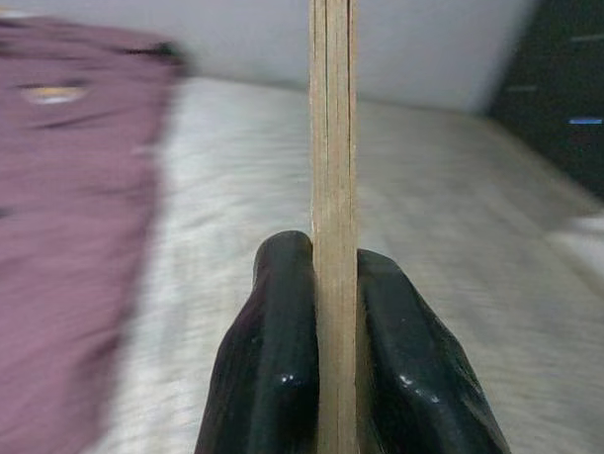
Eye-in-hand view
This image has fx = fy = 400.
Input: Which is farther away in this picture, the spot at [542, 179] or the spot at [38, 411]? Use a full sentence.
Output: Comparing how far the spot at [542, 179] and the spot at [38, 411] are from the camera, the farther is the spot at [542, 179].
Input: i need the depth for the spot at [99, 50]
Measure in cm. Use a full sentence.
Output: From the lens, the spot at [99, 50] is about 102.8 centimetres away.
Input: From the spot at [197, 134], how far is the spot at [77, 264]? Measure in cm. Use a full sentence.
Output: Between the spot at [197, 134] and the spot at [77, 264], the distance is 47.8 centimetres.
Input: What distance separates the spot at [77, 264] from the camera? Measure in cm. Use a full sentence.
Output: The spot at [77, 264] appears at a camera distance of 50.0 centimetres.
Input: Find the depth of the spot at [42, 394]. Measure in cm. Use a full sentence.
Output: The distance from the camera to the spot at [42, 394] is 36.3 centimetres.
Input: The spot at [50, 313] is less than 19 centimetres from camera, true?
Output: No
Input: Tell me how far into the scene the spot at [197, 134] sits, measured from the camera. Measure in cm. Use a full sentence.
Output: The image puts the spot at [197, 134] at a depth of 89.9 centimetres.
